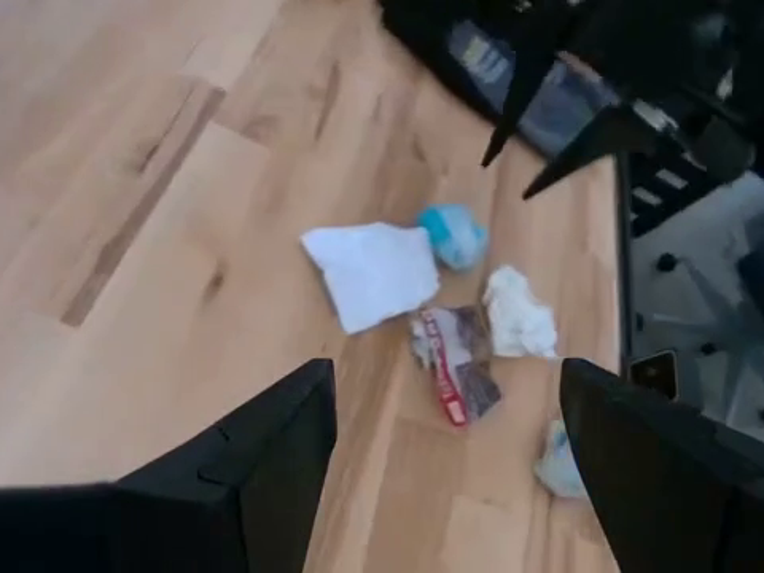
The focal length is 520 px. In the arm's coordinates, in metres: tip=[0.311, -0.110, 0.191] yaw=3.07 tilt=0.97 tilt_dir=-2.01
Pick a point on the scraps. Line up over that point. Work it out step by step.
Scraps: pixel (454, 347)
Spot straight below the gripper: (246, 504)
Offset right in the image ≈ 0.117 m
Offset up in the image ≈ 0.104 m
Image right, in the arm's axes = (cos(yaw), sin(yaw)) = (cos(3.07), sin(3.07)) = (-0.997, 0.072)
Image up, in the arm's axes = (-sin(yaw), cos(yaw)) = (-0.072, -0.997)
Move = offset right * image right + offset up * image up = 0.117 * (-0.997, 0.072) + 0.104 * (-0.072, -0.997) = (-0.124, -0.095) m
Target = tip + move = (0.311, -0.110) + (-0.124, -0.095) = (0.187, -0.205) m
Length of the move = sqrt((-0.124)^2 + (-0.095)^2) = 0.156 m
Lined up to begin with (within 0.02 m)? 0.156 >= 0.02, so no
